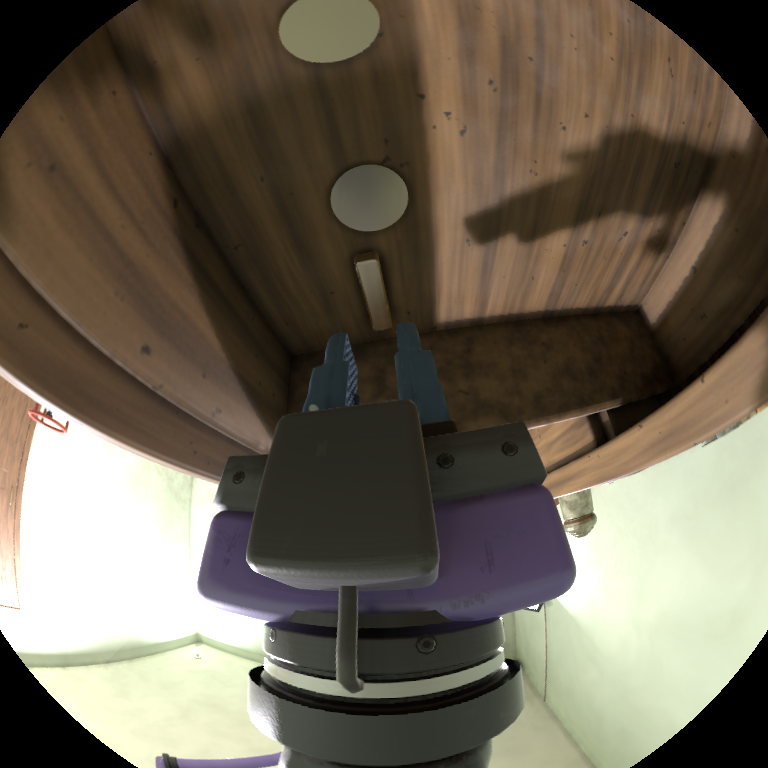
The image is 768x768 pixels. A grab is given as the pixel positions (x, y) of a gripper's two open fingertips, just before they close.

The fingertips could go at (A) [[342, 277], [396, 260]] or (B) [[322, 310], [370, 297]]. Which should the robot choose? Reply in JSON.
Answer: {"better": "A", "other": "finger_hits_object"}

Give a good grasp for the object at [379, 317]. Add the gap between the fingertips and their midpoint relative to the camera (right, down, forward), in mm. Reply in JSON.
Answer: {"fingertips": [[351, 294], [398, 286]], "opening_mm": 40, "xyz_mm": [-8, -78, 220]}

